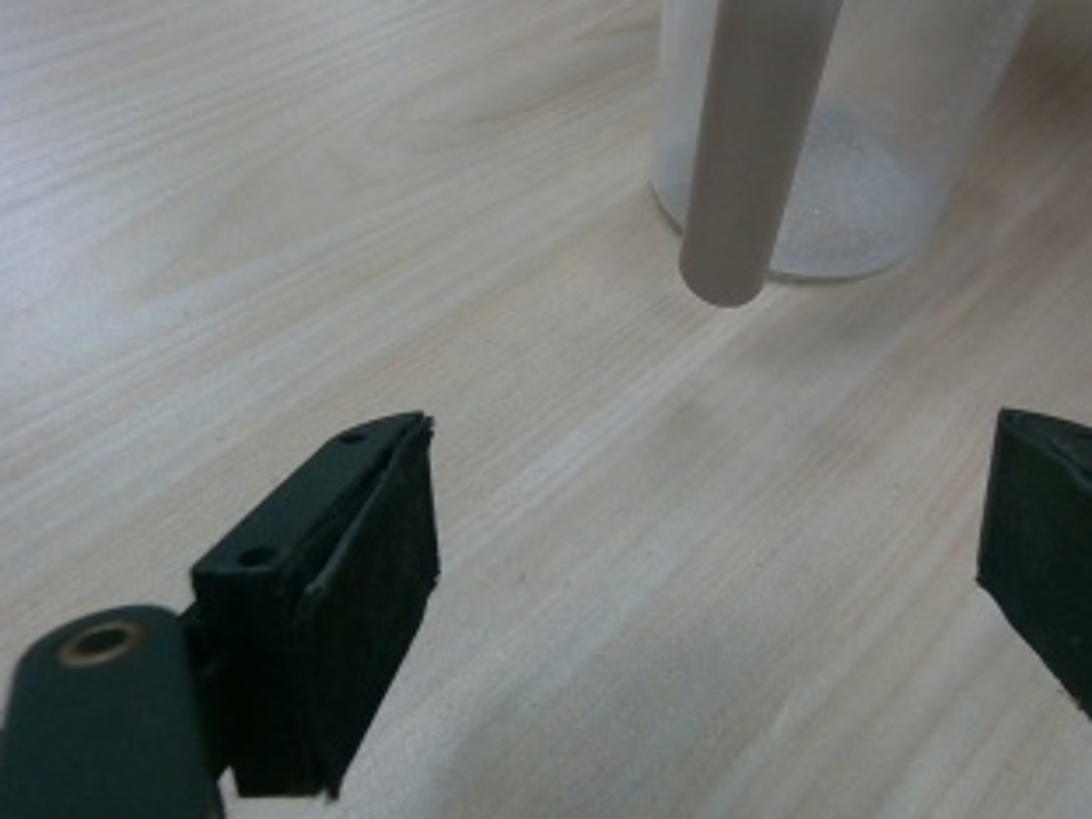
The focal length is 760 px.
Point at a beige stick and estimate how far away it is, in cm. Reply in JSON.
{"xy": [750, 138], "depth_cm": 12.5}
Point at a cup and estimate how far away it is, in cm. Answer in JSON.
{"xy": [845, 138], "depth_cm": 15.7}
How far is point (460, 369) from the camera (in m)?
0.168
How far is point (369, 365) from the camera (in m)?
0.166
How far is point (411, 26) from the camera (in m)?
0.256
